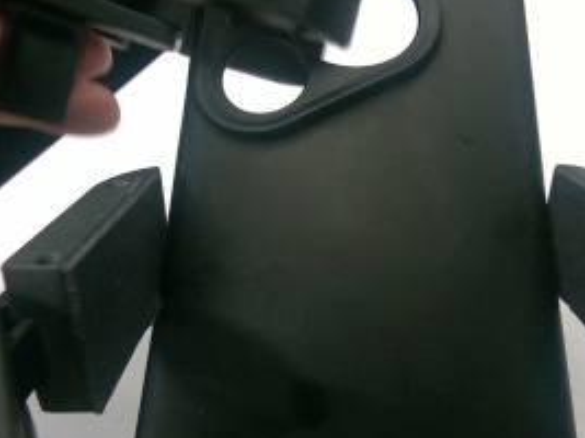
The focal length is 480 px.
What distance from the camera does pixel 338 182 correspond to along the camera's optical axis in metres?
0.090

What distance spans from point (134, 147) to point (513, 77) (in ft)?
1.077

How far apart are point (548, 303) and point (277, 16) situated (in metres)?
0.072

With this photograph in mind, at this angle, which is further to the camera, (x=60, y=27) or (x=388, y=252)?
(x=60, y=27)

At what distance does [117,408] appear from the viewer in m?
0.211

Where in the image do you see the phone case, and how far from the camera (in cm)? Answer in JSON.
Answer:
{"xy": [351, 270], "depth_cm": 8.4}

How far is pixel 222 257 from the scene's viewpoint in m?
0.087

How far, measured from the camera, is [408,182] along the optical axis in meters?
0.088

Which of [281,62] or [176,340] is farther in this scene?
[281,62]

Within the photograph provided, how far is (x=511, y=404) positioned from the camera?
7.8 cm

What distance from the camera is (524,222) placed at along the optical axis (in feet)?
0.283

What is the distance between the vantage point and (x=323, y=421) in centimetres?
7.9

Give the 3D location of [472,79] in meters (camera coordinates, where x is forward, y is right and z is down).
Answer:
(0.093, 0.036, -0.028)

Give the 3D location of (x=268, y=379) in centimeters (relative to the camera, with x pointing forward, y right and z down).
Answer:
(8.1, -0.4, 2.7)

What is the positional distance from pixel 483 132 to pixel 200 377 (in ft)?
0.226

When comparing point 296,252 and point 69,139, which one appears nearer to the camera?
point 296,252

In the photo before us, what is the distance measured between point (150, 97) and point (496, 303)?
40.0 centimetres

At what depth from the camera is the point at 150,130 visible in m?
0.382
